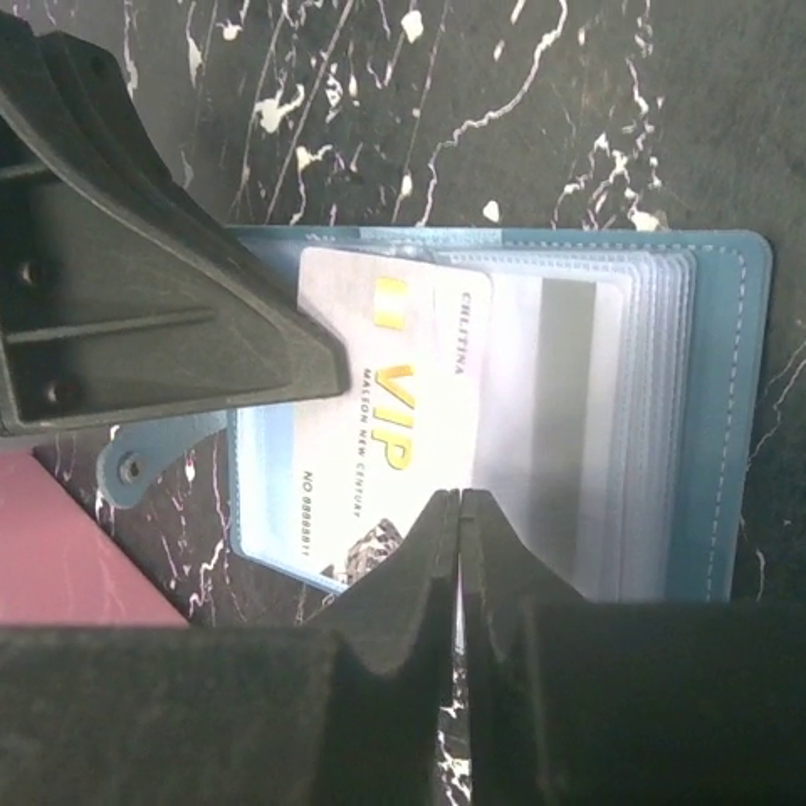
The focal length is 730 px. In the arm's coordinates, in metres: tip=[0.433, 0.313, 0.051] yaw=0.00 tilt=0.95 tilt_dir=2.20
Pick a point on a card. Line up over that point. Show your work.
Card: at (387, 437)
Spot straight below the gripper: (471, 483)
Error right in the image ≈ -0.026 m
Error up in the image ≈ 0.007 m
Image right, in the arm's axes = (cos(yaw), sin(yaw)) = (cos(0.00), sin(0.00)) = (1.000, 0.000)
Image up, in the arm's axes = (-sin(yaw), cos(yaw)) = (0.000, 1.000)
Move = error right × image right + error up × image up = -0.026 × (1.000, 0.000) + 0.007 × (0.000, 1.000) = (-0.026, 0.007) m
Goal = tip + move = (0.433, 0.313) + (-0.026, 0.007) = (0.407, 0.320) m
Distance to move = √((-0.026)² + 0.007²) = 0.027 m
Lined up before the move (within 0.02 m)? 0.027 ≥ 0.02, so no
